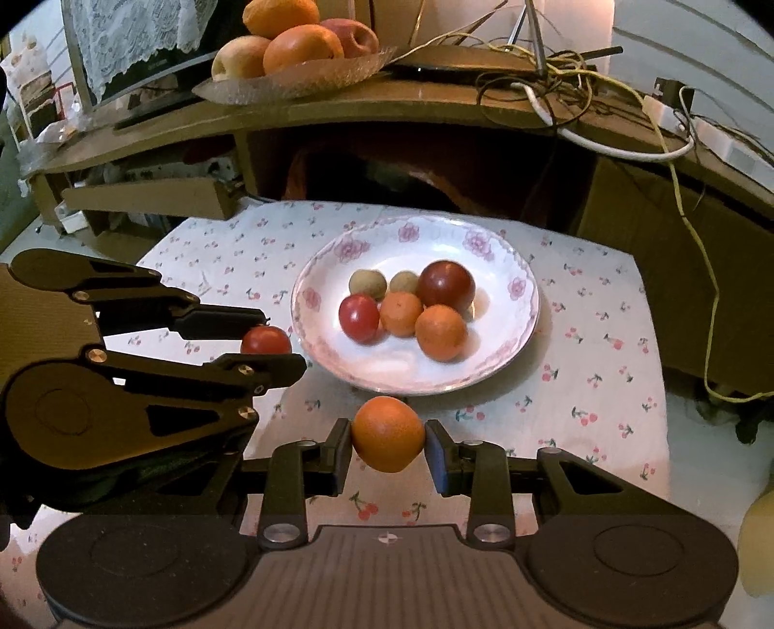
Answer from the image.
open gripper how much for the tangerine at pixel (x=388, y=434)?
0.029 m.
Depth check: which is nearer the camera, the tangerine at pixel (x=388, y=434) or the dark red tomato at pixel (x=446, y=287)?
The tangerine.
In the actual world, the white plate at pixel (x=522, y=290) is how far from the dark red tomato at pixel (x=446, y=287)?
0.061 m.
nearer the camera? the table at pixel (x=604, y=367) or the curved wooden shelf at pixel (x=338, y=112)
The table.
